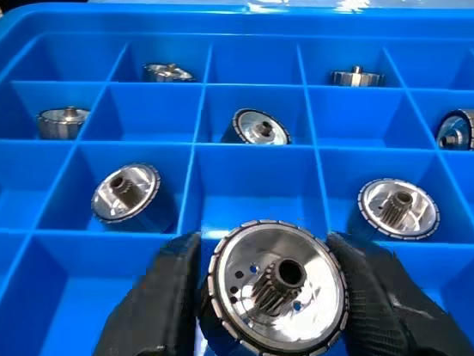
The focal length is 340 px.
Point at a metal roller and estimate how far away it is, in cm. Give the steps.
Position in the image: (273, 309)
Edges: (202, 297), (347, 297)
Apparent size = 347 - 202 = 145 px
True size: about 3.3 cm
Distance = focal length * true size / apparent size = 340 * 3.3 / 145 = 7.7 cm
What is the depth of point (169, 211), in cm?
15.6
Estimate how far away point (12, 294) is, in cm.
11.2
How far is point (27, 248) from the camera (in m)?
0.120
